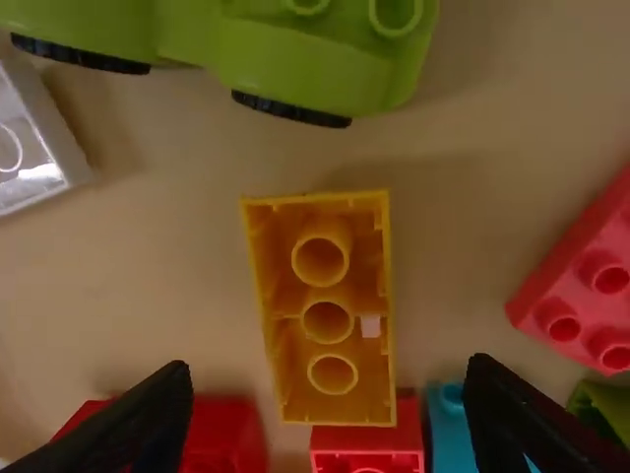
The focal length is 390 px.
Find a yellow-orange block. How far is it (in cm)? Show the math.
Pixel: (327, 308)
Edges: (261, 313), (392, 307)
Apparent size = √((392 − 261)² + (313 − 307)²) = 131 px
Actual size ≈ 3.3 cm
Depth = focal length × actual size ÷ apparent size = 390 × 3.3 ÷ 131 = 9.8 cm
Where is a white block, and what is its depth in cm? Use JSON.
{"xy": [34, 148], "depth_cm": 10.4}
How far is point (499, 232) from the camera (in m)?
0.105
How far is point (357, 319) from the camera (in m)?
0.101
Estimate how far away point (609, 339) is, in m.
0.098
